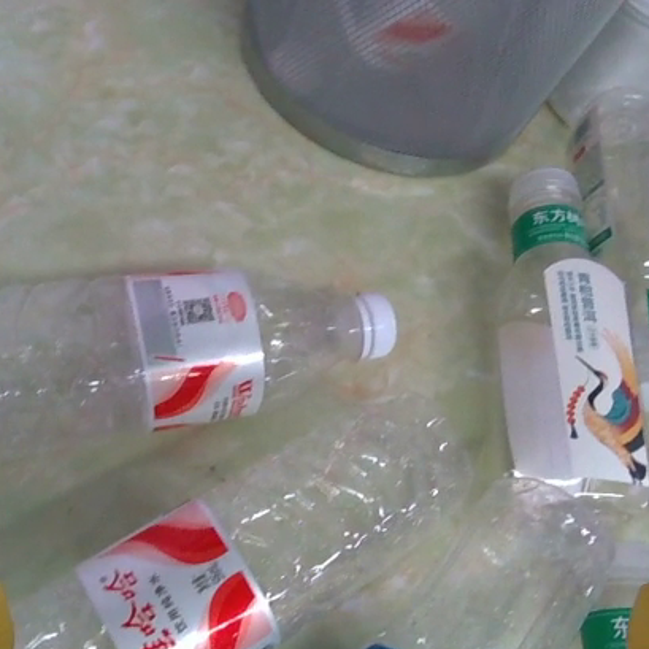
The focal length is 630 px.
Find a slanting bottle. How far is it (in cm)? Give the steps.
Position in the image: (570, 376)
Endpoints: (501, 354), (631, 334)
Size in the image = sqrt((631 - 501)**2 + (354 - 334)**2) = 132 px
Real size ~ 6.2 cm
Depth = focal length * real size / size in the image = 630 * 6.2 / 132 = 29.6 cm
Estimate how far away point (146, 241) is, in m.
0.33
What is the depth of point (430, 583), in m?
0.29
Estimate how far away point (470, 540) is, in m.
0.30
